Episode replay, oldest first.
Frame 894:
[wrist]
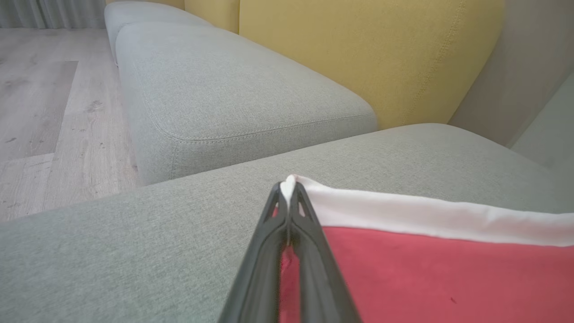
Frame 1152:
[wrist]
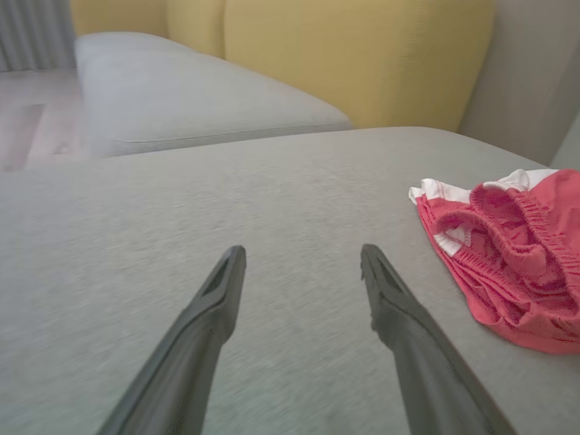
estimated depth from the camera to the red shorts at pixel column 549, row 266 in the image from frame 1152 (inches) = 6.8
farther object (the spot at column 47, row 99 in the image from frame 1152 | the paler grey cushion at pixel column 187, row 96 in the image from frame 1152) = spot at column 47, row 99 in the image from frame 1152
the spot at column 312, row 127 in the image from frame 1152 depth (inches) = 25.7
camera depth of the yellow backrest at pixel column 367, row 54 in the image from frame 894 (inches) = 24.7
